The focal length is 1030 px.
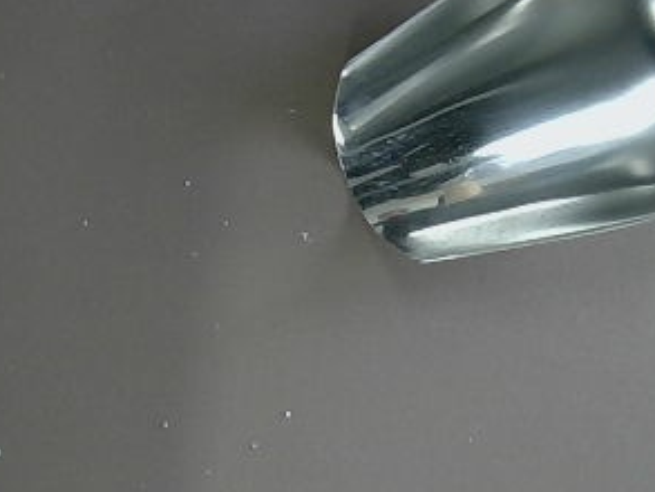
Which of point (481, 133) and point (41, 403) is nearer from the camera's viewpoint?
point (481, 133)

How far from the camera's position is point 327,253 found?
362mm

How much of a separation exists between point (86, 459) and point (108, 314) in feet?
0.171

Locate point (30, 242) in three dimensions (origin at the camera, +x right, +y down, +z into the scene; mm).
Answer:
(-102, -1, 365)

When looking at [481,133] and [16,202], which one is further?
[16,202]

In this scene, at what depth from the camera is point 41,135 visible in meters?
0.364

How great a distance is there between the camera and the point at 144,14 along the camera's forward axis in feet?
1.186

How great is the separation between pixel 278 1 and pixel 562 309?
14.5 cm

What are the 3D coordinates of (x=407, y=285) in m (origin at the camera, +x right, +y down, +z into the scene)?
(0.028, 0.014, 0.362)

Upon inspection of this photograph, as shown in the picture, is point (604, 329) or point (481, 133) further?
point (604, 329)

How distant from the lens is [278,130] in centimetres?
36.1

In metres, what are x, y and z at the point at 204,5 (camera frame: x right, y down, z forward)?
(-0.041, -0.082, 0.361)

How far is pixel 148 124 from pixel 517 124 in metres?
0.126

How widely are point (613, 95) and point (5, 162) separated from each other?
0.206m

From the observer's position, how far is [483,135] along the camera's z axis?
336mm

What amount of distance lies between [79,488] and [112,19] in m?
0.163

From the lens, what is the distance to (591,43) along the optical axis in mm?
329

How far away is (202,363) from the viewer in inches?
14.36

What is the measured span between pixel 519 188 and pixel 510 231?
0.014 metres

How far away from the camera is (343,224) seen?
362mm

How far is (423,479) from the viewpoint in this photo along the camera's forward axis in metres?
0.364
